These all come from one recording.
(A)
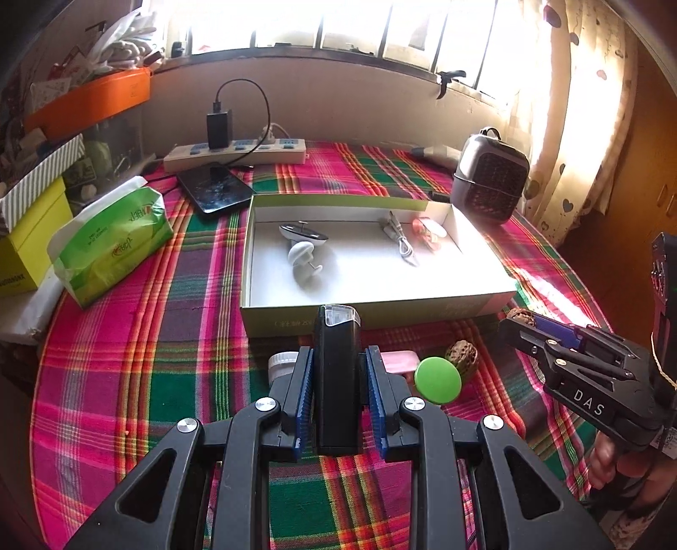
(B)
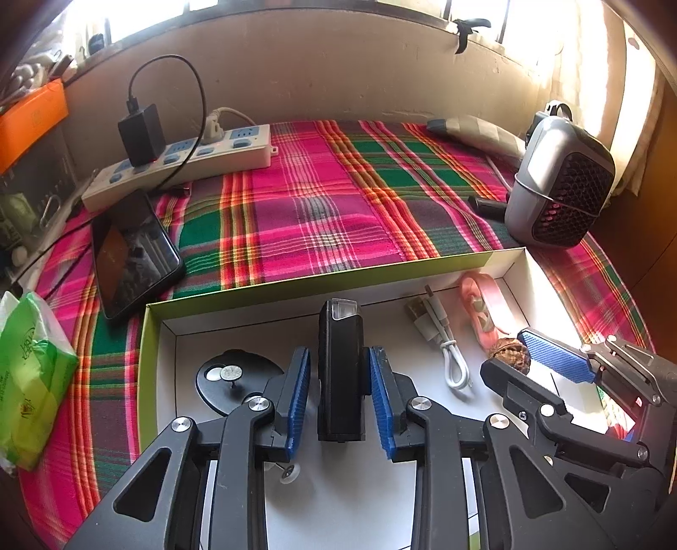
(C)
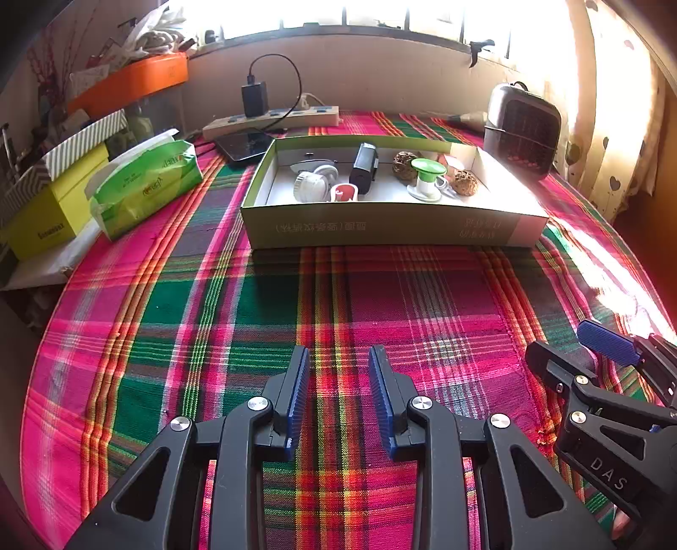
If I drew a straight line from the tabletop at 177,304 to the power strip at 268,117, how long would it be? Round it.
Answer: Straight line: 38 cm.
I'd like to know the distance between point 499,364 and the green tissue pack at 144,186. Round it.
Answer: Somewhere around 35 cm.
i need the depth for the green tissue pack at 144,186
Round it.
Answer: I'd estimate 21 cm.
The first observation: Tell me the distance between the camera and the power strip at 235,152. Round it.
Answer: Looks like 36 cm.
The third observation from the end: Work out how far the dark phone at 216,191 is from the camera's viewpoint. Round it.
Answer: Its depth is about 30 cm.
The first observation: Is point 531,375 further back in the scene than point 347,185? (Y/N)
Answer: N
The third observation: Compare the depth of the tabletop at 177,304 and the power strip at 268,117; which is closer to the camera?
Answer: The tabletop is nearer.
